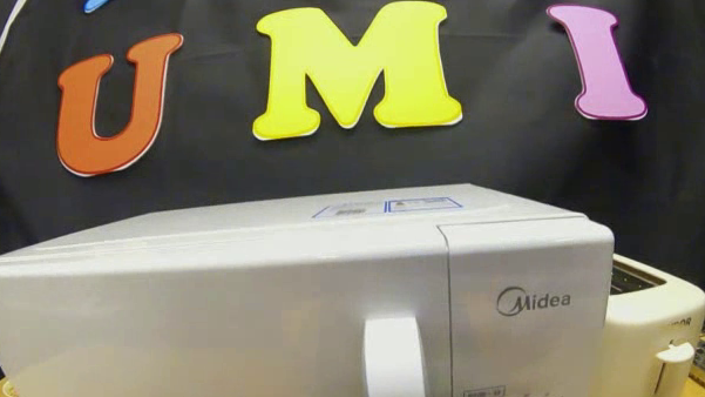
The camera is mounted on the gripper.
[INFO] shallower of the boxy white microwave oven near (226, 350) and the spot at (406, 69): The boxy white microwave oven near (226, 350).
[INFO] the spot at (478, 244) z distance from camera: 12.2 cm.
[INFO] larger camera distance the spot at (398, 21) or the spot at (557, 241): The spot at (398, 21).
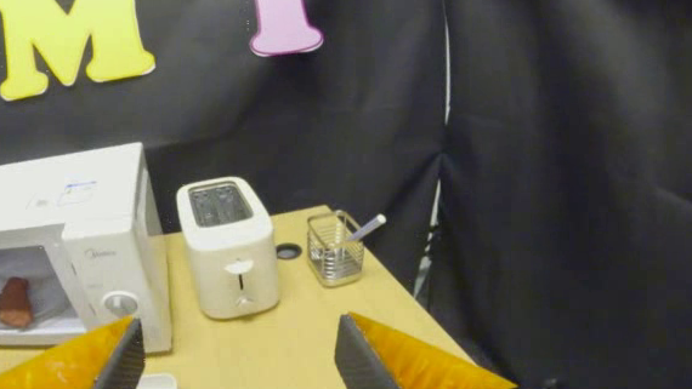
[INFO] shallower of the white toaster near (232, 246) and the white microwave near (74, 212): The white microwave.
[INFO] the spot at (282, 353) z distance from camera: 49.3 cm.
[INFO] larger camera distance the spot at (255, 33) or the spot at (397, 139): The spot at (397, 139).
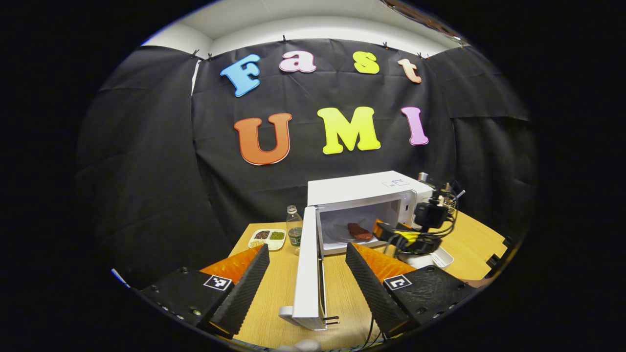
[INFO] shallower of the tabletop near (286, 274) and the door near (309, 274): The door.
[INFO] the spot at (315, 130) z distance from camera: 77.3 cm.
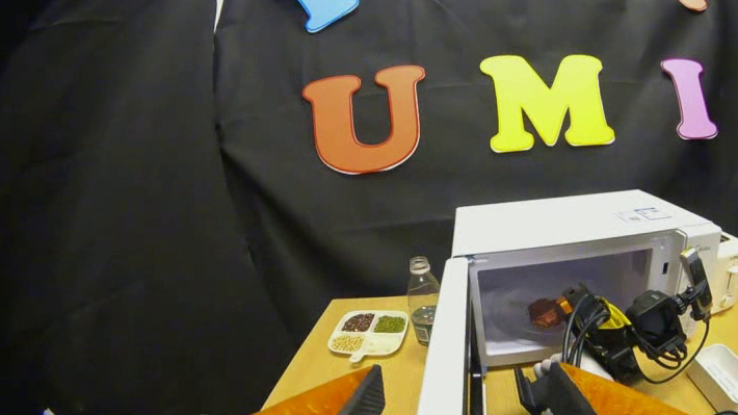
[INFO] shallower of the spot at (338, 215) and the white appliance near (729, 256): The white appliance near (729, 256).
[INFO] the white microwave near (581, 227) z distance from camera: 38.5 cm.
